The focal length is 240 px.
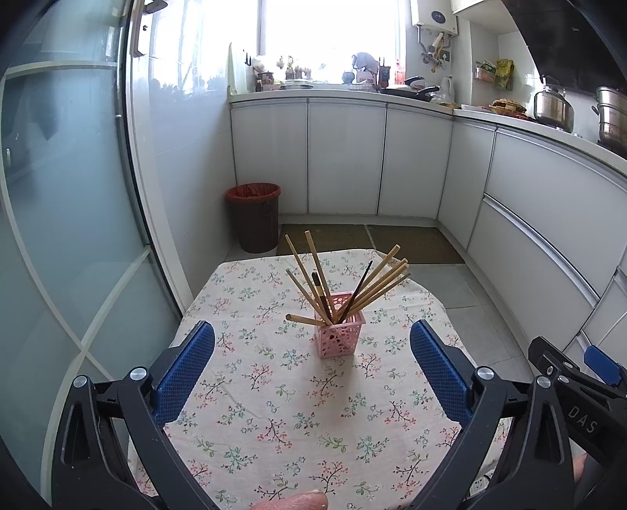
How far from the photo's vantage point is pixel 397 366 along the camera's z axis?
402 mm

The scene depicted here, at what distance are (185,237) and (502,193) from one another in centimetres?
123.5

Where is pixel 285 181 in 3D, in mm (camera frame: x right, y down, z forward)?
(-151, -409, 1268)

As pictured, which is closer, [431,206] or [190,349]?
[190,349]

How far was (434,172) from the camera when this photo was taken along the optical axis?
3.969ft

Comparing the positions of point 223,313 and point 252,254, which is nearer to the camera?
point 223,313

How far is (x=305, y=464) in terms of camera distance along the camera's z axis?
25.6cm

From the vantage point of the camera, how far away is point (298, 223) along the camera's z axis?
55.92 inches

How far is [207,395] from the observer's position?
1.122ft

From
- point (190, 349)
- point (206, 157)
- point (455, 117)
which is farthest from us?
point (455, 117)

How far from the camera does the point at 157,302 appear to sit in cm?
43.8

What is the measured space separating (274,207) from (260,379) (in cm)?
86.8

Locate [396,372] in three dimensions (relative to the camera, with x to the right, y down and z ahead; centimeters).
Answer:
(15.3, 21.5, 39.1)

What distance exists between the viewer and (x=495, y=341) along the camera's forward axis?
693 mm

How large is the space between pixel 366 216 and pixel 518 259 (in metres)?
0.895

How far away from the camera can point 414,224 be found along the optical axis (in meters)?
1.418

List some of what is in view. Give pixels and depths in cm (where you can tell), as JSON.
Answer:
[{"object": "red liner", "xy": [253, 190], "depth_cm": 121.5}, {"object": "pink perforated holder", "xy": [339, 330], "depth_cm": 37.9}, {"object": "floral tablecloth", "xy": [298, 412], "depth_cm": 33.3}, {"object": "glass door", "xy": [58, 235]}]

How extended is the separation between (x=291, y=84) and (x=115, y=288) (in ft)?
5.218
